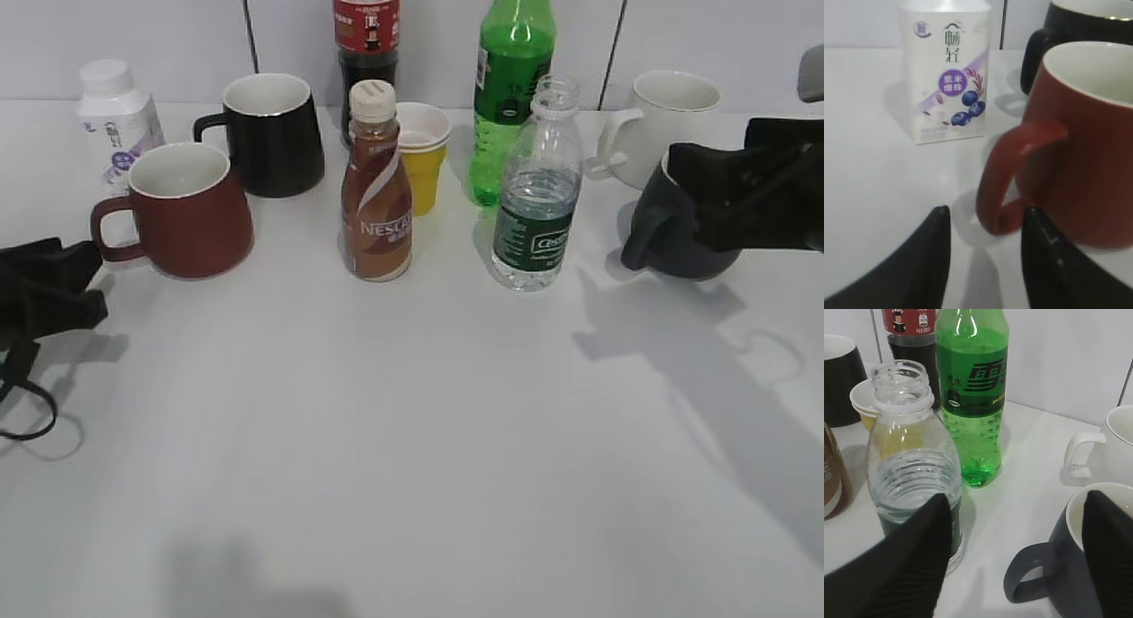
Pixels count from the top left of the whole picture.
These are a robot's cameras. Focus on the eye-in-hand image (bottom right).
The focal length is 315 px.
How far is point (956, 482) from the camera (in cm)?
21.3
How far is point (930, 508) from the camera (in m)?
0.104
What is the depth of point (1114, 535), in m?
0.089
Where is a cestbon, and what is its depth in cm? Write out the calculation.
Position in the image: (911, 470)
Edge pixels: (867, 466), (960, 466)
Size in the image = 960 - 867 = 93 px
Real size: about 5.6 cm
Depth = focal length * real size / size in the image = 315 * 5.6 / 93 = 19.0 cm
